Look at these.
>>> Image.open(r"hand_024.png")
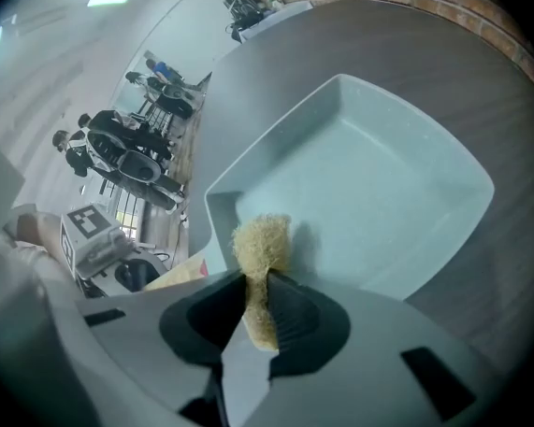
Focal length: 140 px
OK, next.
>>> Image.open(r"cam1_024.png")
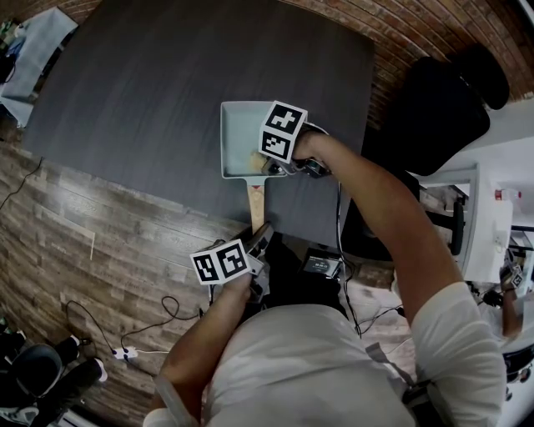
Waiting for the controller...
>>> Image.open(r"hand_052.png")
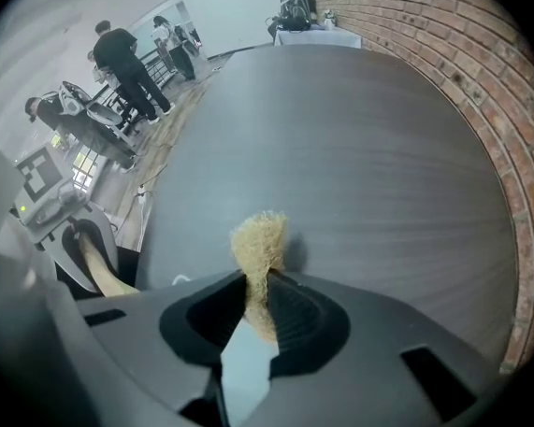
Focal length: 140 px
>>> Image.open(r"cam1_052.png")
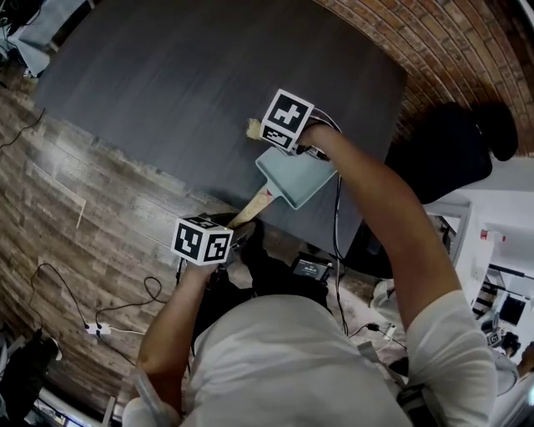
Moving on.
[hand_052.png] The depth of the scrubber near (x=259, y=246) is 111 mm.
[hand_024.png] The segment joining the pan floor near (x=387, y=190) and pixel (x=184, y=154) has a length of 2571 mm.
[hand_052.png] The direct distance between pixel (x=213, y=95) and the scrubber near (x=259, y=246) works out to 378 mm.
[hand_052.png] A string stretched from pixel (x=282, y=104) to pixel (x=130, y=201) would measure 1835 mm.
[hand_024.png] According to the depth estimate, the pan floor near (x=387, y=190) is 98 mm from the camera.
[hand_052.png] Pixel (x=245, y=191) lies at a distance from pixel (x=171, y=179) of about 135 mm.
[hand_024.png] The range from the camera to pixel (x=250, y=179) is 158 mm.
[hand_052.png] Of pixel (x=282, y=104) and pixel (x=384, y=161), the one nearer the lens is pixel (x=384, y=161).
